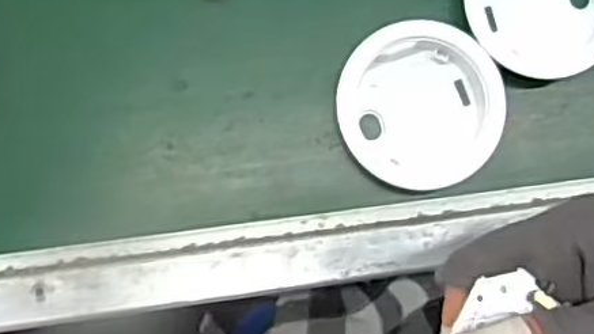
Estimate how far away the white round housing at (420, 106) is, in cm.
36.5
